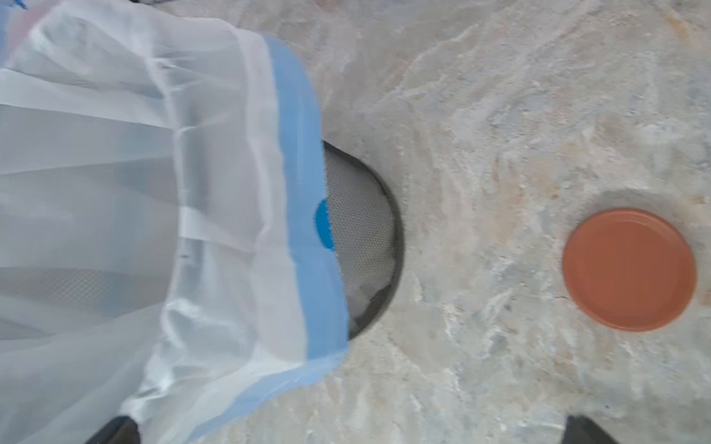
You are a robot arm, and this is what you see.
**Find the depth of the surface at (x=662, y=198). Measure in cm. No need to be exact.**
32

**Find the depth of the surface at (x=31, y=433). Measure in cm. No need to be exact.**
25

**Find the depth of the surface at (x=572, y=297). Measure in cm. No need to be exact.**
34

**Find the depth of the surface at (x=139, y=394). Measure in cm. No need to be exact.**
18

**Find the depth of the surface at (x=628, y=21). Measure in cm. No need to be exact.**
34

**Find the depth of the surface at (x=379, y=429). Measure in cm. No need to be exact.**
42

